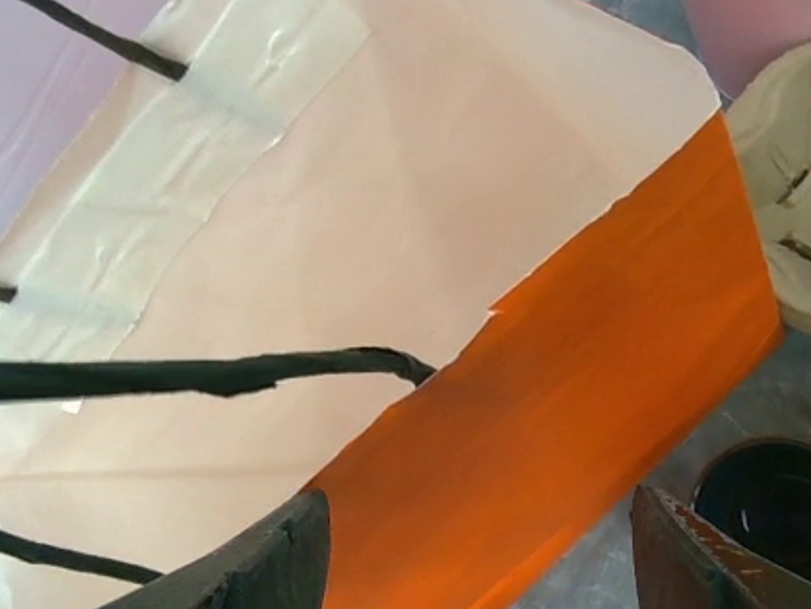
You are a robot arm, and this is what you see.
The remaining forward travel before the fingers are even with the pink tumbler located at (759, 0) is 22.6 centimetres.
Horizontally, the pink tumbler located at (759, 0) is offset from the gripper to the right.
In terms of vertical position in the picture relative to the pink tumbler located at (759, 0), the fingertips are further down.
